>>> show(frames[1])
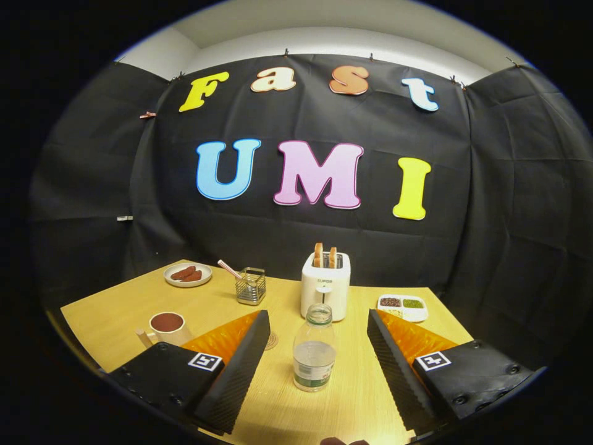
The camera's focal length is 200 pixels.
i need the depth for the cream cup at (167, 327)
about 0.287 m
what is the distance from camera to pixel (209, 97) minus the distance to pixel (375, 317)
about 0.730 m
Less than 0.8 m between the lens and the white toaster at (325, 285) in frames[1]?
yes
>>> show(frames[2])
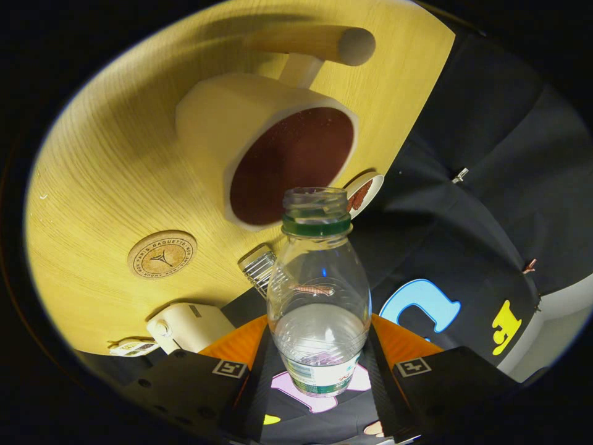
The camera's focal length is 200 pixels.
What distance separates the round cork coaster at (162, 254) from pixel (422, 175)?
about 0.975 m
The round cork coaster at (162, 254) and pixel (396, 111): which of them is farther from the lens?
pixel (396, 111)
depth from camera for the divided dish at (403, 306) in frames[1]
about 0.487 m
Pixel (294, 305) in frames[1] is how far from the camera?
about 0.527 m
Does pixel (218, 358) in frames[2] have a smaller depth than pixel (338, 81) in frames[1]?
yes
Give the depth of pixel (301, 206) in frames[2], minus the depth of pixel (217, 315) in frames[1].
-0.375 m
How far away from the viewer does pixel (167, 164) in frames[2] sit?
about 0.134 m
